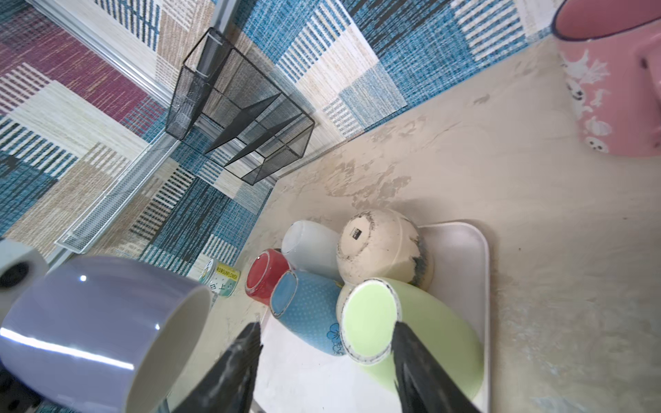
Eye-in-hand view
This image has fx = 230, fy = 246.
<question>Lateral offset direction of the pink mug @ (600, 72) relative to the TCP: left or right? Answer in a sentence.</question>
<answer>To grasp the pink mug @ (600, 72), the jaws have to slide right.</answer>
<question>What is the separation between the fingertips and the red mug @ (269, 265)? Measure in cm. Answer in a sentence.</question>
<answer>From the fingertips, the distance to the red mug @ (269, 265) comes to 31.3 cm.</answer>
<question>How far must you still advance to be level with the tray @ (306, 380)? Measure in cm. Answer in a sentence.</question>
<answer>The approach depth from the fingertips to the tray @ (306, 380) is about 12.2 cm.</answer>
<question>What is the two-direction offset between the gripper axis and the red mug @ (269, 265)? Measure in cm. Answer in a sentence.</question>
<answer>The alignment correction needed for the red mug @ (269, 265) in the gripper's own frame is 9.8 cm to the left and 17.2 cm down.</answer>
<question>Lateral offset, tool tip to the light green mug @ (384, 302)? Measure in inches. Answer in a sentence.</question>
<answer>Centering the tool tip on the light green mug @ (384, 302) calls for a sideways translation of 1.6 in to the right.</answer>
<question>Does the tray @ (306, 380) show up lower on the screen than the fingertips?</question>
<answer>Yes.</answer>
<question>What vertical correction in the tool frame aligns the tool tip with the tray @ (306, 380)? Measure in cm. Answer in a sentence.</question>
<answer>The TCP, moving up or down in the gripper frame to center on the tray @ (306, 380), needs to go 25.7 cm down.</answer>
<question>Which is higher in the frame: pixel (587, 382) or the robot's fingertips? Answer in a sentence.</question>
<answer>The robot's fingertips are higher in the frame.</answer>
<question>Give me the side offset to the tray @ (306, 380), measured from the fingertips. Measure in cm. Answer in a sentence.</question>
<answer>Seen from the wrist camera, the tray @ (306, 380) is offset from the fingertips by 2.9 cm to the left.</answer>
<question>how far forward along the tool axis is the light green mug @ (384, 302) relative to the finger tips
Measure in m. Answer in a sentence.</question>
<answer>The fingertips would draw even with the light green mug @ (384, 302) after a forward move of 0.062 m.</answer>
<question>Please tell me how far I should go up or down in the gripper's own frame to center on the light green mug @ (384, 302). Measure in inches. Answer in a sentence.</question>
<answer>The gripper's vertical error to the light green mug @ (384, 302), expressed in its own frame, is 2.0 in down.</answer>
